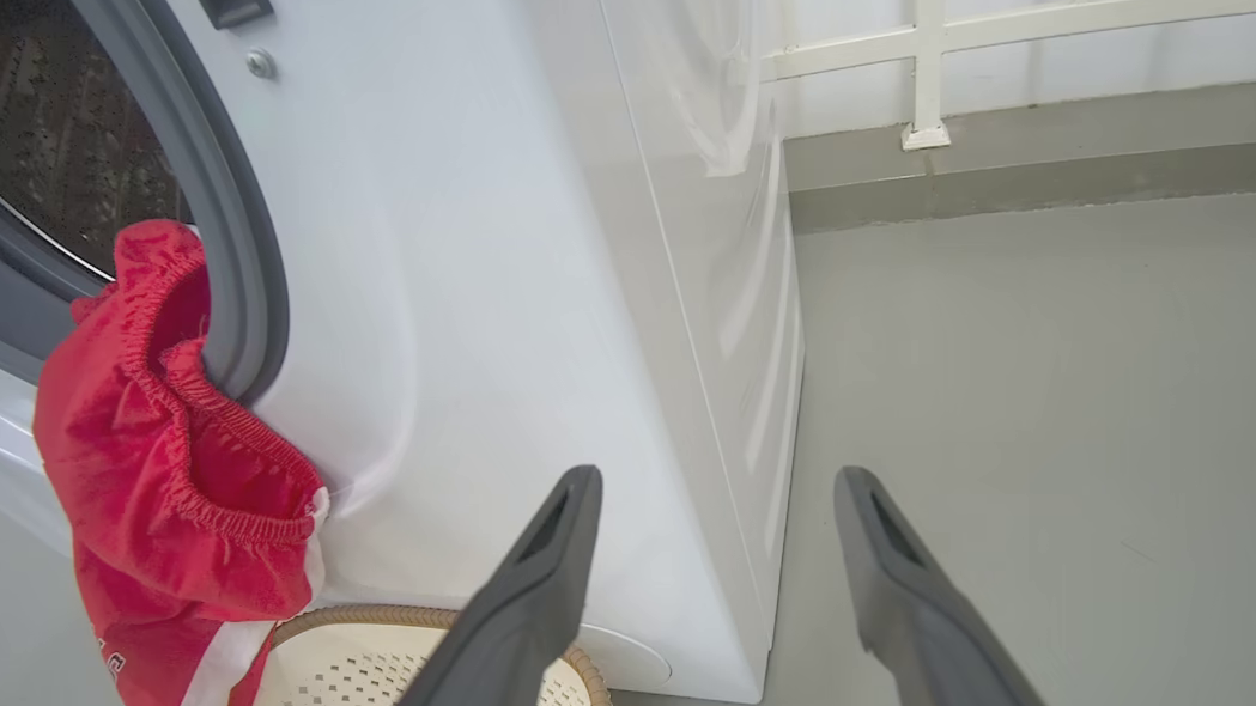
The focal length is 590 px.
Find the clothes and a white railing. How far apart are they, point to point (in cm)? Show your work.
Clothes: pixel (161, 473), depth ≈ 29.2 cm
White railing: pixel (927, 55), depth ≈ 88.4 cm
Difference in the image plane ≈ 83.1 cm
Depth difference = 88.4 − 29.2 = 59.2 cm
Total distance = √(difference in the image plane² + depth difference²) = √(83.1² + 59.2²) = 102.0 cm
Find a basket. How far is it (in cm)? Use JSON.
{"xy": [329, 699], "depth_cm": 42.3}
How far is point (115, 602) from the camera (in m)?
0.322
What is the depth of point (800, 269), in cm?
86.8
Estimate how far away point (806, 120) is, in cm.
101.3
